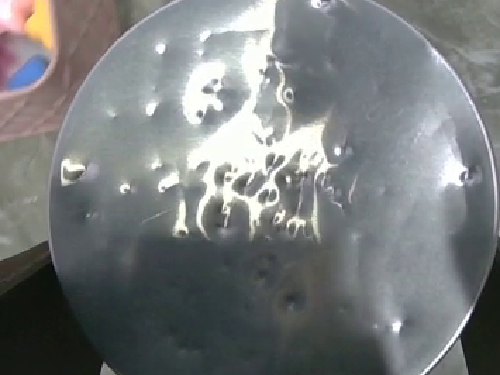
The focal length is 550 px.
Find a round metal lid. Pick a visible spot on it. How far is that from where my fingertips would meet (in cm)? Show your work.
Where the fingertips would meet: at (287, 228), depth ≈ 14.9 cm
Round metal lid: at (272, 214), depth ≈ 9.5 cm
Ahead = object depth - fingertip depth = 9.5 - 14.9 = -5.4 cm
Right of the fingertips ≈ 0.0 cm
Down from the fingertips ≈ -0.9 cm
Distance = √(ahead² + right² + down²) = √((-5.4)² + 0.0² + (-0.9)²) = 5.5 cm
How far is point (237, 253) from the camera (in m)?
0.095
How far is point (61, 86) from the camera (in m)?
0.168
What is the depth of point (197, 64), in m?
0.100
